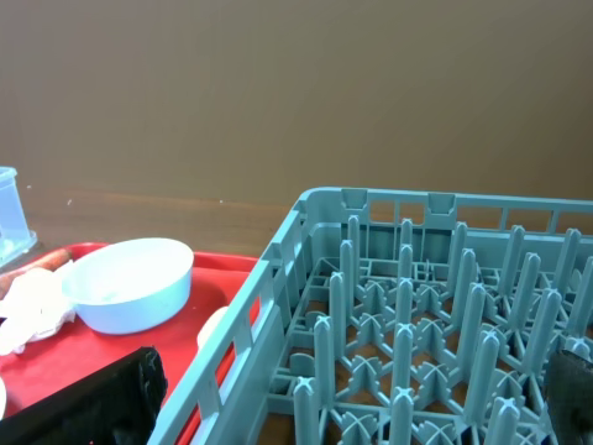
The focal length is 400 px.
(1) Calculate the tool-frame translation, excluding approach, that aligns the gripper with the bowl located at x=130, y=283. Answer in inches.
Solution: 9.5 to the left and 6.5 down
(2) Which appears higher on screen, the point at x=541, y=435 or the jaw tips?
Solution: the jaw tips
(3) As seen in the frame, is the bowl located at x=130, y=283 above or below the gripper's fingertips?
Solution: above
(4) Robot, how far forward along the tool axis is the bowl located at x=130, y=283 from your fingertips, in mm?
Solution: 284
